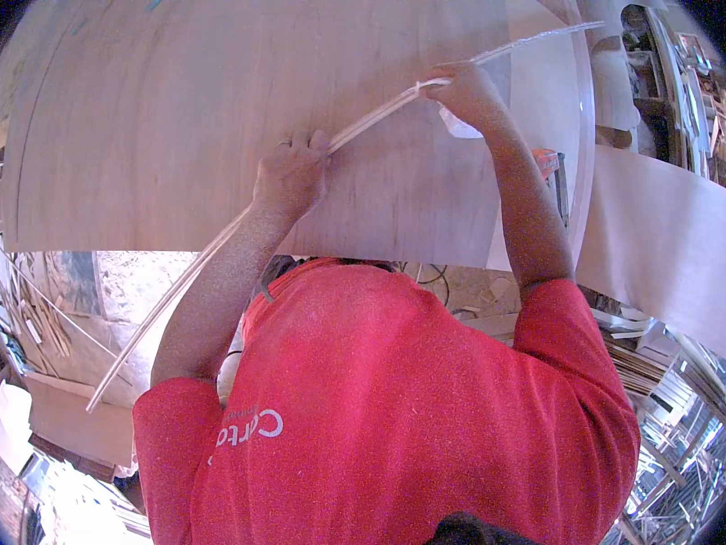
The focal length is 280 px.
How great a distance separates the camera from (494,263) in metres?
0.55

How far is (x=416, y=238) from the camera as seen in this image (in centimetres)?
48.4

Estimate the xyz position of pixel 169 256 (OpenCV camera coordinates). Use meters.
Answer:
(-0.974, -0.089, 1.165)

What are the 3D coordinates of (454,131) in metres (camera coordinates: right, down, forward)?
(0.135, -0.207, 0.357)

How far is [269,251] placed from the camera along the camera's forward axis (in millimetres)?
319

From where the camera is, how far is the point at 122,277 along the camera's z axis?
44.24 inches

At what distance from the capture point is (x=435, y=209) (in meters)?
0.47

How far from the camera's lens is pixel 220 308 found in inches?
10.88

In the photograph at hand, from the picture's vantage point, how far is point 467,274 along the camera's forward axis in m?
1.64

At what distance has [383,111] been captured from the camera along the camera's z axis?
360 mm

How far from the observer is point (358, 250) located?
0.46 m
